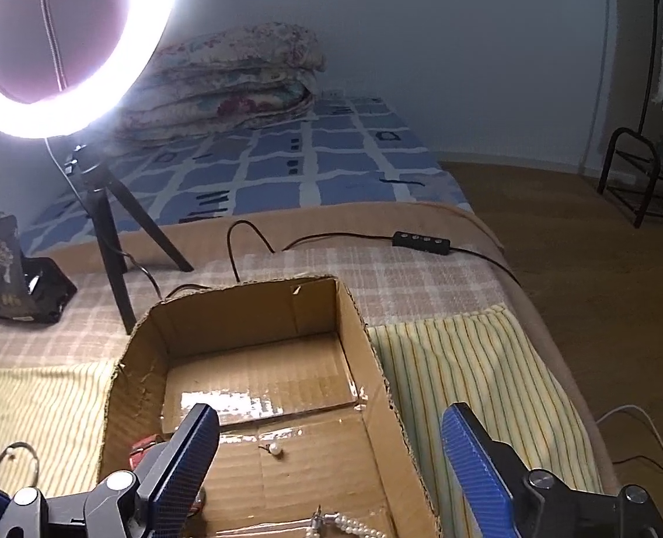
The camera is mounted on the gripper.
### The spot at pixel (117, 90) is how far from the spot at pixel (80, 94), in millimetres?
42mm

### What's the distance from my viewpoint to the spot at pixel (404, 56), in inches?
51.5in

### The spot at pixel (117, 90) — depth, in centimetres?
24.7cm

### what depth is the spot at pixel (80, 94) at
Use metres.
0.241m

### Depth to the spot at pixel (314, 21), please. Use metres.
1.212m

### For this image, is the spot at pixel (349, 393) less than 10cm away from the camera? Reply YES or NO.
NO

